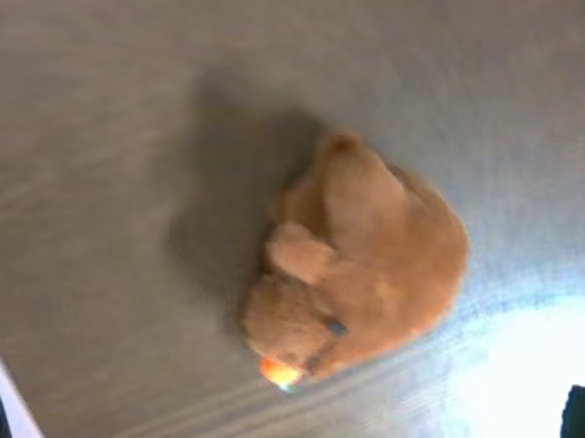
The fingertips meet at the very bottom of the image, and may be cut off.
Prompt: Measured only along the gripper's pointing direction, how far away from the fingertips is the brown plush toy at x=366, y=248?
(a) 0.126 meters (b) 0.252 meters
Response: a

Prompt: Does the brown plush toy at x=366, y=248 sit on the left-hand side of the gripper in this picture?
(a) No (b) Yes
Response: a

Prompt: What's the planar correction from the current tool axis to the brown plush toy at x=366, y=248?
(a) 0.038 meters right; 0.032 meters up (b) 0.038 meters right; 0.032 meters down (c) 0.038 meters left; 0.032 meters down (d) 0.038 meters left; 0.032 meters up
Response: b

